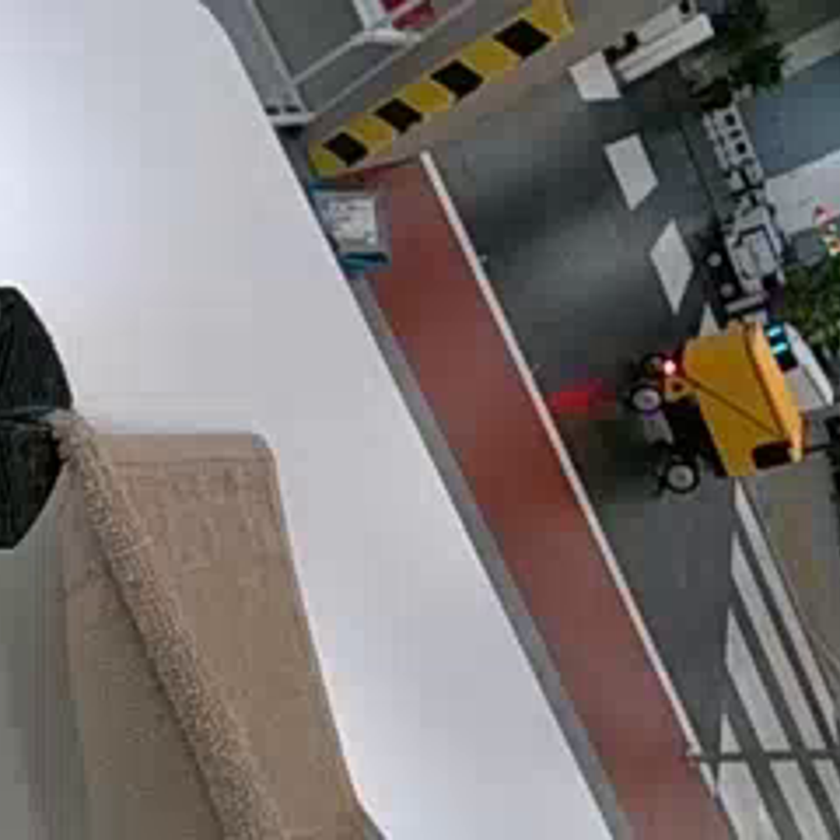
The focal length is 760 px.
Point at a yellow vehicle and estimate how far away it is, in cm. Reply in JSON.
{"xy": [712, 386], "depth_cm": 405.8}
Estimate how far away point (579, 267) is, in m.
4.500
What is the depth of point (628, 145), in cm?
709.5
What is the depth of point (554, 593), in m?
2.856
